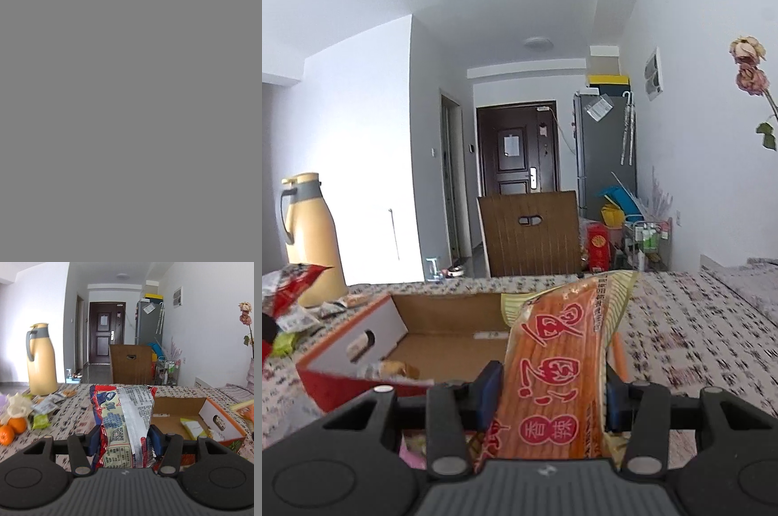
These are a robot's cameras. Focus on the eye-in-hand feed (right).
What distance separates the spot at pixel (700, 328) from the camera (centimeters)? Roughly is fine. The camera is separated from the spot at pixel (700, 328) by 43 cm.
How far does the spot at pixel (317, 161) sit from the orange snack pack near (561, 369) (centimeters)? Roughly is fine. The estimated distance from the spot at pixel (317, 161) to the orange snack pack near (561, 369) is 345 cm.
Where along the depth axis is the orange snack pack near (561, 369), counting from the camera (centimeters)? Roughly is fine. In this image, the depth of the orange snack pack near (561, 369) is roughly 12 cm.
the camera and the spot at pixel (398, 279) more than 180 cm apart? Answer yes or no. yes
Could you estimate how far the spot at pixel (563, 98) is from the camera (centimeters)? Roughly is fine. In camera coordinates, the spot at pixel (563, 98) has a depth of 433 cm.
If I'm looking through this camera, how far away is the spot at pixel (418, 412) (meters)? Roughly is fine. In camera coordinates, the spot at pixel (418, 412) has a depth of 0.08 m.
